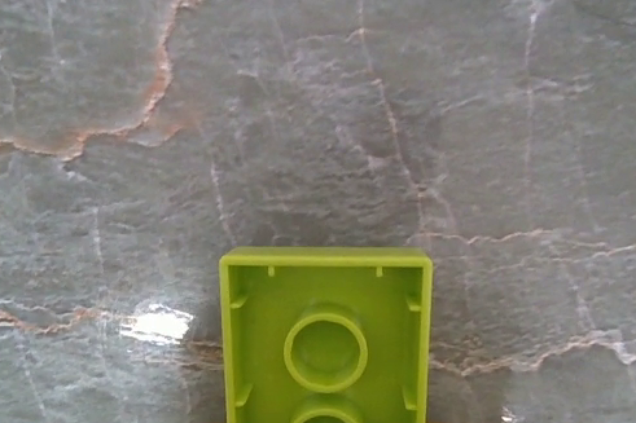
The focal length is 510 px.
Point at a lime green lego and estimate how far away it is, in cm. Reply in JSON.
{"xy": [327, 325], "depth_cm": 8.2}
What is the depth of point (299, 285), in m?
0.081
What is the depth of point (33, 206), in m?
0.090
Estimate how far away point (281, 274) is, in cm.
8.1
